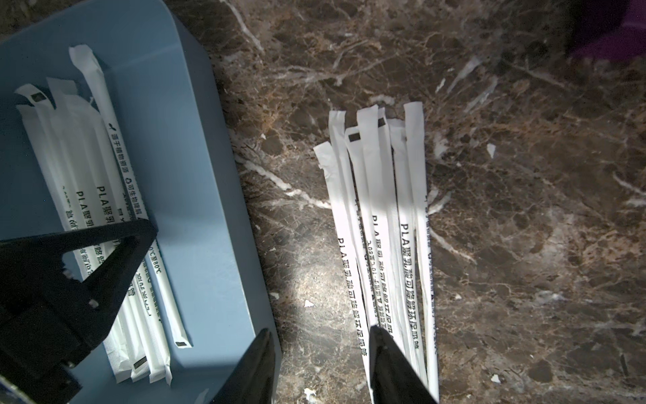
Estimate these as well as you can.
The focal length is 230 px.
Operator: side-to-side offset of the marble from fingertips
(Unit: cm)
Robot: 14.6 centimeters to the right
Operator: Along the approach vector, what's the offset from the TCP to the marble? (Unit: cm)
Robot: 5.8 centimeters
